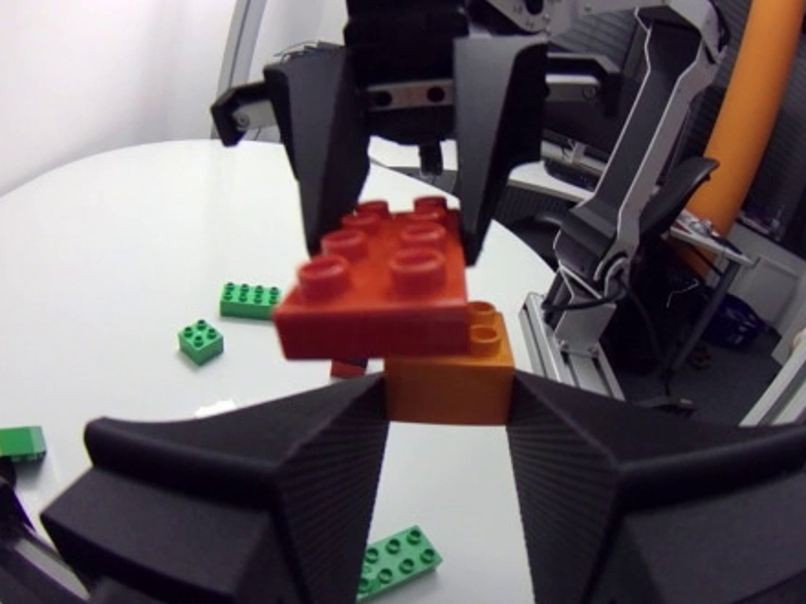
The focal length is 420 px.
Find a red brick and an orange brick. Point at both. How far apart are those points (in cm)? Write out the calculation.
Red brick: pixel (385, 277), depth ≈ 7.3 cm
Orange brick: pixel (449, 377), depth ≈ 9.9 cm
Difference across the image ≈ 2.8 cm
Depth difference = 9.9 − 7.3 = 2.6 cm
Straight-line distance = √(difference across the image² + depth difference²) = √(2.8² + 2.6²) = 3.8 cm
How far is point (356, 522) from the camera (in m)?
0.072
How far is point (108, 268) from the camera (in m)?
0.368
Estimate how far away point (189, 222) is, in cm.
50.7
